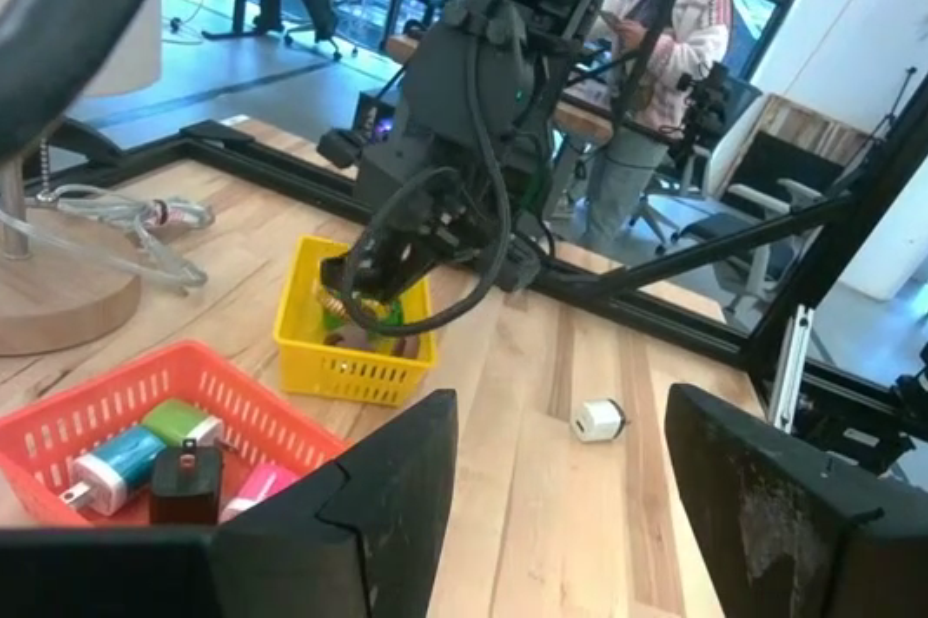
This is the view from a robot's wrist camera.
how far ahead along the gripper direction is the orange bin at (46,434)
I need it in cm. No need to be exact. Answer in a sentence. Counting only the direction the gripper points, the orange bin at (46,434) is ahead of the jaw tips by 14cm.
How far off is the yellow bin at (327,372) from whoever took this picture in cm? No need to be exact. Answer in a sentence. The distance between the lens and the yellow bin at (327,372) is 40cm.
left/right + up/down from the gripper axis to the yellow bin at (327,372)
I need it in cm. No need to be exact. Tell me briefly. The gripper should go 15cm left and 12cm down.
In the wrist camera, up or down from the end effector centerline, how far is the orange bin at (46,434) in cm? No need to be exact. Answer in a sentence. In the gripper frame, the vertical correction needed to align with the orange bin at (46,434) is 10cm down.
